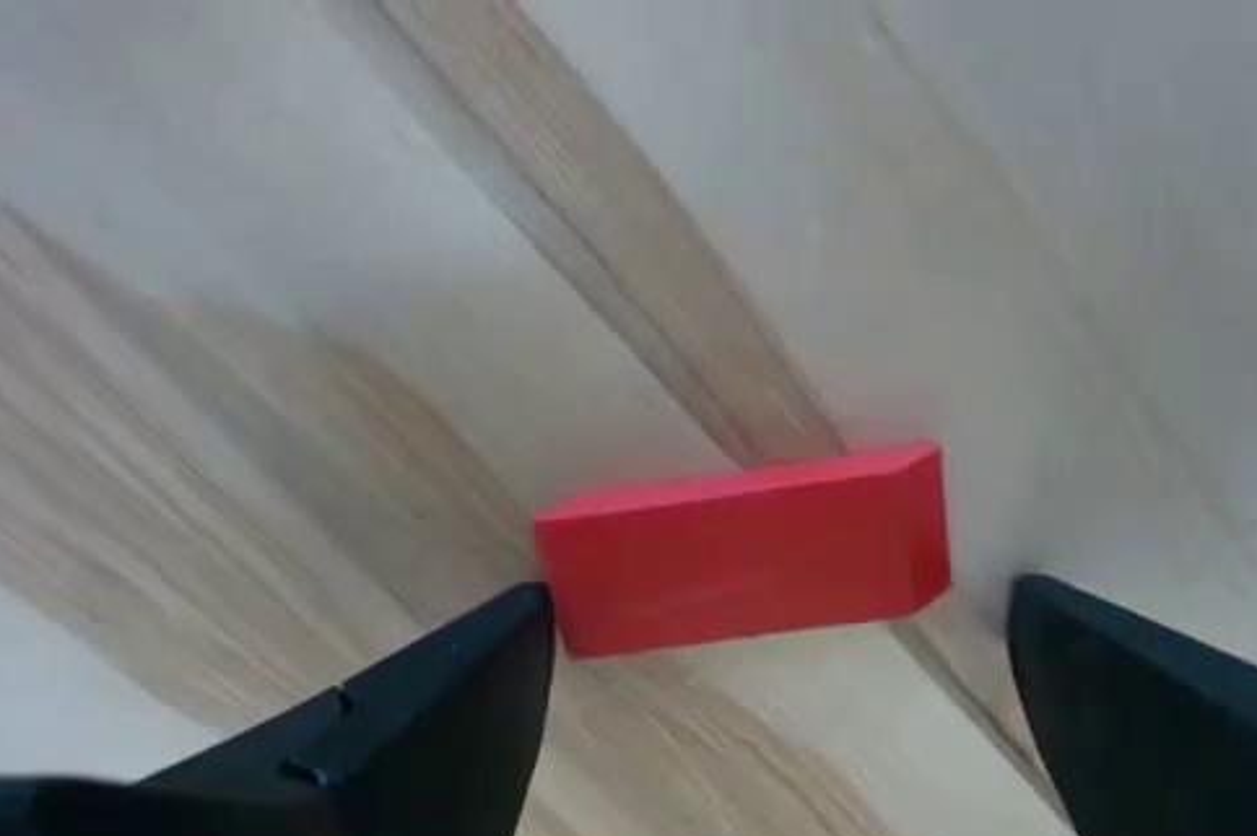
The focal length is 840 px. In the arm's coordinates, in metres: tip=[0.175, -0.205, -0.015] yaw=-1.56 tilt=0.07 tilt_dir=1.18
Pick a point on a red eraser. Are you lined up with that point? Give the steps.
Red eraser: pixel (801, 546)
Spot straight below the gripper: (784, 621)
Offset right in the picture ~ 0.001 m
Offset up in the picture ~ 0.015 m
Picture right, in the arm's axes = (cos(yaw), sin(yaw)) = (cos(-1.56), sin(-1.56)) = (0.011, -1.000)
Picture up, in the arm's axes = (-sin(yaw), cos(yaw)) = (1.000, 0.011)
Move = offset right * picture right + offset up * picture up = 0.001 * (0.011, -1.000) + 0.015 * (1.000, 0.011) = (0.015, -0.001) m
Target = tip + move = (0.175, -0.205) + (0.015, -0.001) = (0.190, -0.206) m
Distance to move = sqrt(0.015**2 + (-0.001)**2) = 0.015 m
Lined up (within 0.02 m)? 0.015 < 0.02, so yes
